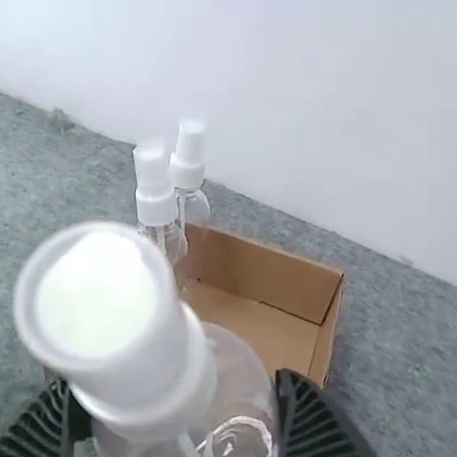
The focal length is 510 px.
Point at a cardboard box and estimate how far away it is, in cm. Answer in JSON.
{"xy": [270, 295], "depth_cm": 47.7}
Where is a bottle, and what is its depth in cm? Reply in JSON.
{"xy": [146, 167], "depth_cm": 32.5}
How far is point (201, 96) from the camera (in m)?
0.600
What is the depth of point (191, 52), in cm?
57.4
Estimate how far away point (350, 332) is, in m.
0.464
